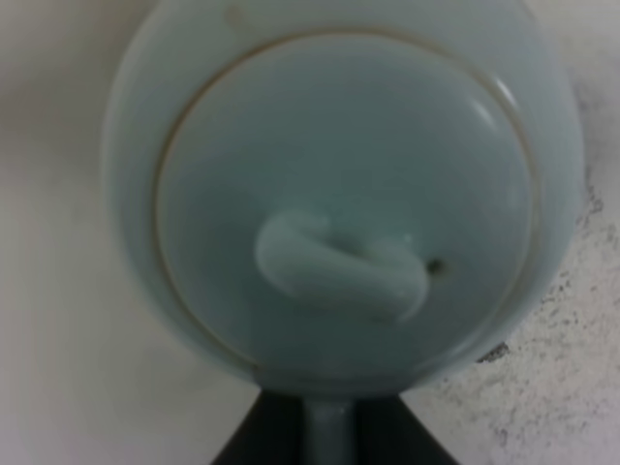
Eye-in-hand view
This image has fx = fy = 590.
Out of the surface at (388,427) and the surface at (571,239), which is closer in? In the depth comparison of the surface at (388,427) and the surface at (571,239), the closer one is the surface at (388,427).
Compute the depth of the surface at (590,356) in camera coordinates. The surface at (590,356) has a depth from the camera of 15.6 cm.
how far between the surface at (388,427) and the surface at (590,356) distance from the surface at (388,427) to the surface at (590,356) is roughly 8.7 cm
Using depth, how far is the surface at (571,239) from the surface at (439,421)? distance from the surface at (571,239) to the surface at (439,421) is roughly 6.1 cm
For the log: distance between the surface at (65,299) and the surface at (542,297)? The segment joining the surface at (65,299) and the surface at (542,297) has a length of 12.9 cm.
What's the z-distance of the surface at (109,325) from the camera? The z-distance from the camera to the surface at (109,325) is 16.7 cm.
